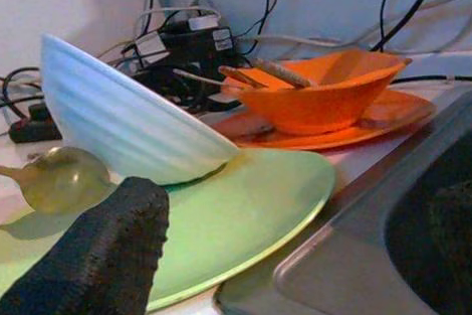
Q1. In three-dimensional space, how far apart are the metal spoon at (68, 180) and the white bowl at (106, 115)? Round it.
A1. ~5 cm

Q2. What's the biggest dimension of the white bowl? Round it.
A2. ~12 cm

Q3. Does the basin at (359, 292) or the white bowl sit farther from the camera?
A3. the white bowl

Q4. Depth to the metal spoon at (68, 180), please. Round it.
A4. ~25 cm

